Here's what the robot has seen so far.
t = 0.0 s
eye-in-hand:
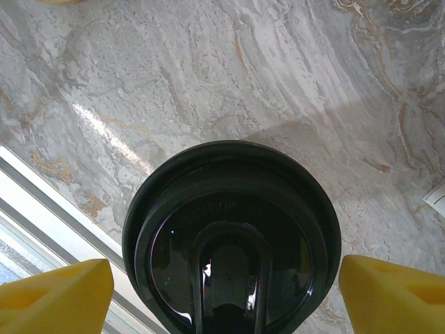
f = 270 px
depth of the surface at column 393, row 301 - 0.07 m
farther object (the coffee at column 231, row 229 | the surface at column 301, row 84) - the surface at column 301, row 84
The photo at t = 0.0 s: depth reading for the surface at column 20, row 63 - 0.20 m
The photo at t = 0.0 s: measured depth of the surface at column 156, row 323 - 0.25 m
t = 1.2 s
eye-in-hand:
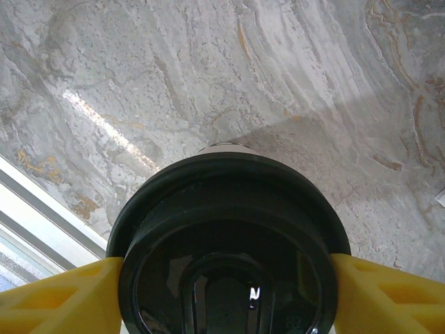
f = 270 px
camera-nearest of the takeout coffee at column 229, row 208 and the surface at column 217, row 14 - the takeout coffee at column 229, row 208
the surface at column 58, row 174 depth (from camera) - 0.20 m
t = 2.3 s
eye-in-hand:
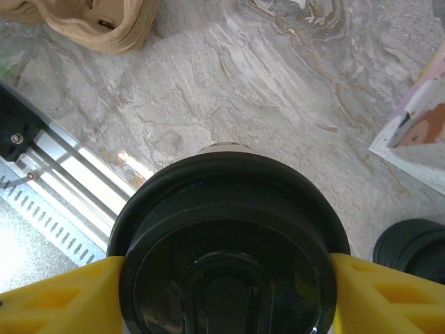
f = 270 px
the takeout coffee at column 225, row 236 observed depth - 0.08 m
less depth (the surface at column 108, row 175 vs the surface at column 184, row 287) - the surface at column 184, row 287
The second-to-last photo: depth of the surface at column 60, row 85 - 0.19 m
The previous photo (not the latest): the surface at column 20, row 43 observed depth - 0.18 m
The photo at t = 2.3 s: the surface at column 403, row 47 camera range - 0.29 m
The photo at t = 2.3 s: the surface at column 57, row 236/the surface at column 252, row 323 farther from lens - the surface at column 57, row 236
